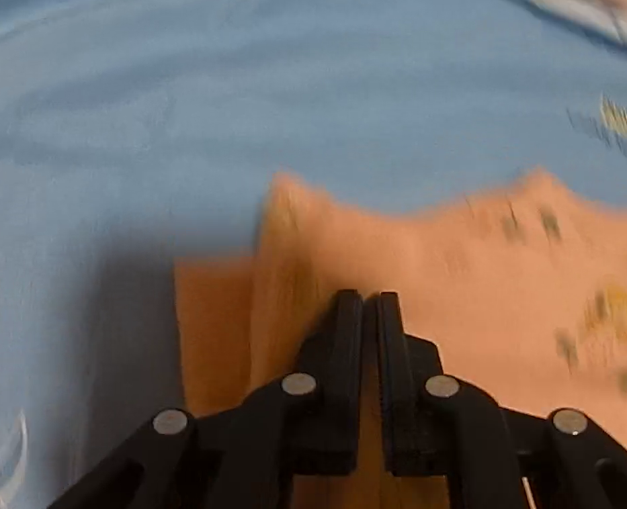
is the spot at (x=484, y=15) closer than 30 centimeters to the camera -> yes
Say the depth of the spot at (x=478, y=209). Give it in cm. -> 13.9 centimeters
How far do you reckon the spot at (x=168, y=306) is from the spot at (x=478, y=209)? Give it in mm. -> 109 millimeters
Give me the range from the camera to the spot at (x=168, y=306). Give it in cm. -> 11.3 centimeters
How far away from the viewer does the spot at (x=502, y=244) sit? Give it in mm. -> 133 millimeters
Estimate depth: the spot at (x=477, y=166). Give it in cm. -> 15.1 centimeters
